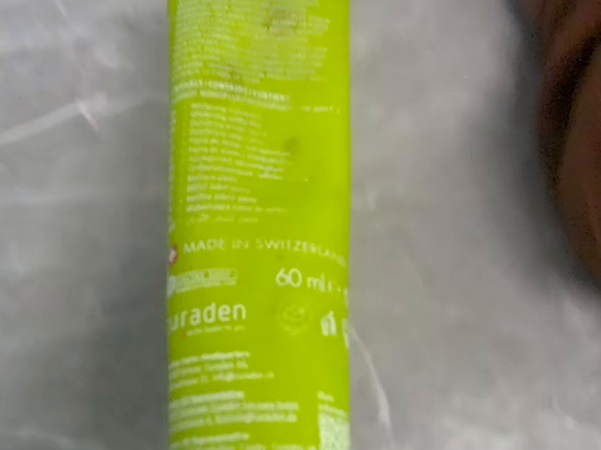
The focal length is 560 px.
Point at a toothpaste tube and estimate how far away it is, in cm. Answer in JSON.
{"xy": [257, 234], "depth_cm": 10.0}
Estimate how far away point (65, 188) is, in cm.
16.5
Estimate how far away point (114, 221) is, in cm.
16.4
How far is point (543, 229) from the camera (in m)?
0.17
